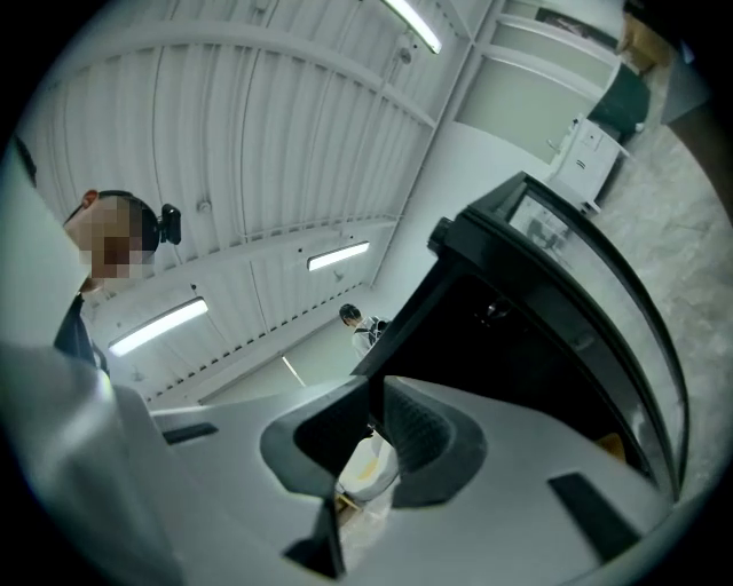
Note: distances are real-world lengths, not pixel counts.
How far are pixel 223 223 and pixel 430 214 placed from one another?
2970 mm

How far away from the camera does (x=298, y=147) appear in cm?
129.6

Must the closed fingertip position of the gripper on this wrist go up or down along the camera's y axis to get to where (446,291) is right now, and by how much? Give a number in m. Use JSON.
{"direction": "up", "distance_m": 0.055}

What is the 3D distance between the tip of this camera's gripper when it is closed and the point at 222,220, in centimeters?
192.1

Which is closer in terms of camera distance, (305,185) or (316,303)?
(305,185)

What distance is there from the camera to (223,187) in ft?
3.486

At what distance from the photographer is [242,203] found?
1279 millimetres

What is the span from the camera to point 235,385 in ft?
7.574

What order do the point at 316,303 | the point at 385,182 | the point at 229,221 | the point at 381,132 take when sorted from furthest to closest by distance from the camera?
the point at 316,303 > the point at 385,182 > the point at 381,132 > the point at 229,221

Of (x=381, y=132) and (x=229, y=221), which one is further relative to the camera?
(x=381, y=132)

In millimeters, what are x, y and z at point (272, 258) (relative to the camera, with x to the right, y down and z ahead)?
(-1257, -439, 1968)

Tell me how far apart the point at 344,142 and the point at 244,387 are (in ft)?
12.748

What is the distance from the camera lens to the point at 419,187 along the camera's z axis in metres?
2.762

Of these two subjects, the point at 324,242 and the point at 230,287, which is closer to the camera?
the point at 230,287

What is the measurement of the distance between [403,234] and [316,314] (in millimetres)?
2410

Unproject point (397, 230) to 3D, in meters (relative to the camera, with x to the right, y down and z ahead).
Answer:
(0.517, -1.272, 3.383)

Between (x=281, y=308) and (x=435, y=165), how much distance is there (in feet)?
11.645

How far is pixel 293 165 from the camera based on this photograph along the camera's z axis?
1.405 m

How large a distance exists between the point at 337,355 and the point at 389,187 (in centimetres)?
327.5

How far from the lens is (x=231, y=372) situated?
7.317 feet

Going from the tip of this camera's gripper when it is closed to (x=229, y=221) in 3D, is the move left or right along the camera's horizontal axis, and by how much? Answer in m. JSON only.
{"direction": "left", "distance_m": 1.342}

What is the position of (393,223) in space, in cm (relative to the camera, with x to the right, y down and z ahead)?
(40.3, -134.2, 319.9)

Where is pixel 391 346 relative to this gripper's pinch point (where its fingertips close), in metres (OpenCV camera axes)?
(0.034, 0.024, 0.137)

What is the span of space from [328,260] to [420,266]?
1870 mm

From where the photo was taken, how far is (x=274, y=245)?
5.631 feet

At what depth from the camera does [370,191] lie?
2444mm

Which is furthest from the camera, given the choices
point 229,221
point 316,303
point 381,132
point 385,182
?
point 316,303
